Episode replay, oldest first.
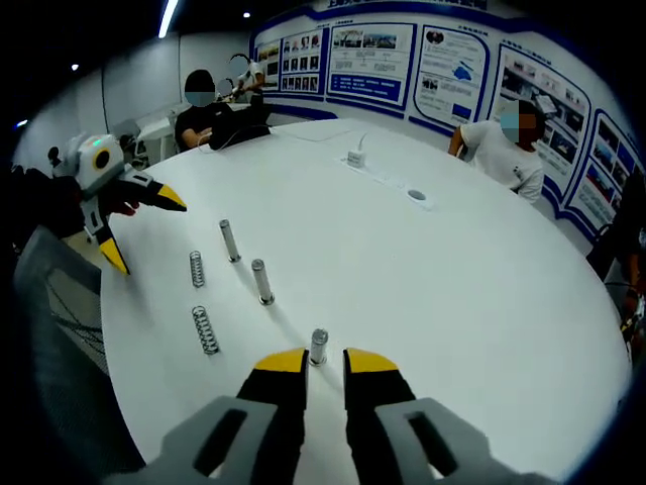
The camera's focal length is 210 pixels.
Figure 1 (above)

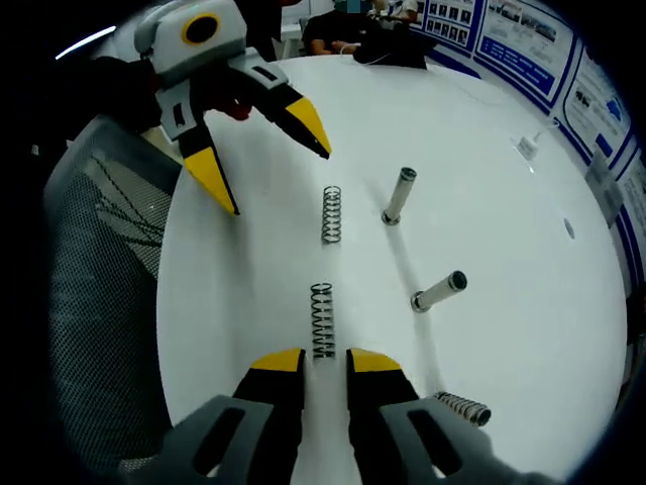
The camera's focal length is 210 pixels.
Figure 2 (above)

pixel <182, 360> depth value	12.9 centimetres
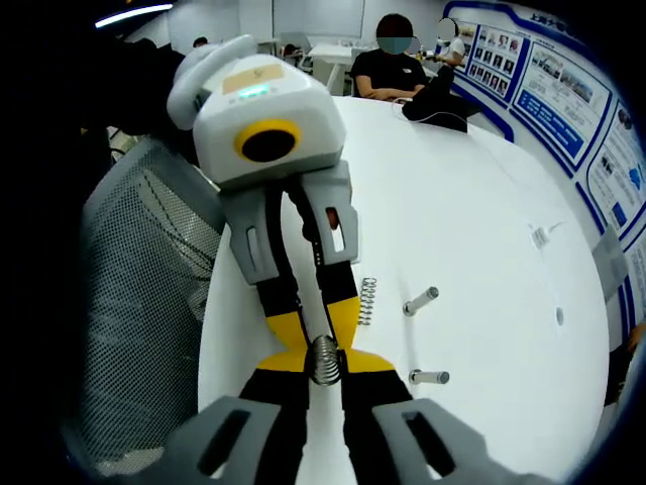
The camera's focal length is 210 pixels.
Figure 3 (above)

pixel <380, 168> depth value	33.9 centimetres
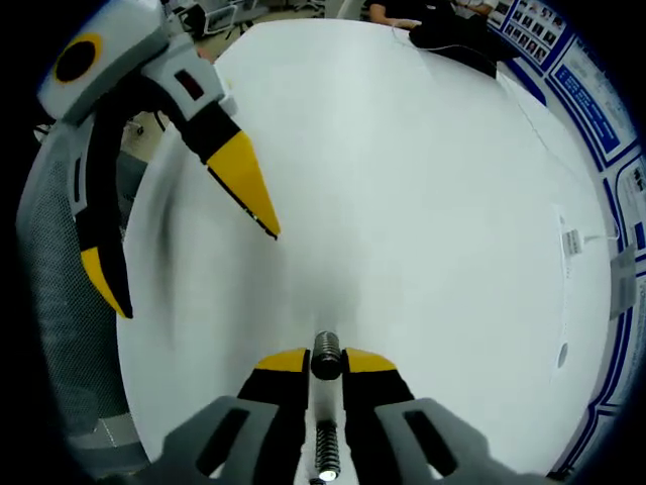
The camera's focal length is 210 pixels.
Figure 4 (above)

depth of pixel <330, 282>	14.9 centimetres
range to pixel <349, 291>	14.8 centimetres
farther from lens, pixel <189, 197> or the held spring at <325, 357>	Pixel <189, 197>
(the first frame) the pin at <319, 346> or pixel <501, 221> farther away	Pixel <501, 221>
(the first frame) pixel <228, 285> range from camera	22.4 centimetres
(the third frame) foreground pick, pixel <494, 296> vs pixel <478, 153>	Pixel <494, 296>
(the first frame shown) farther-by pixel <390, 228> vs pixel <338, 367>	15.0 centimetres
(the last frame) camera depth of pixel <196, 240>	15.3 centimetres
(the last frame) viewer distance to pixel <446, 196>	16.7 centimetres
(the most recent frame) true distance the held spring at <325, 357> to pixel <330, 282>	6.0 centimetres
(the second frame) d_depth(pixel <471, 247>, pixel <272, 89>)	5.0 centimetres
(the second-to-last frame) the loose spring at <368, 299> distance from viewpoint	22.1 centimetres
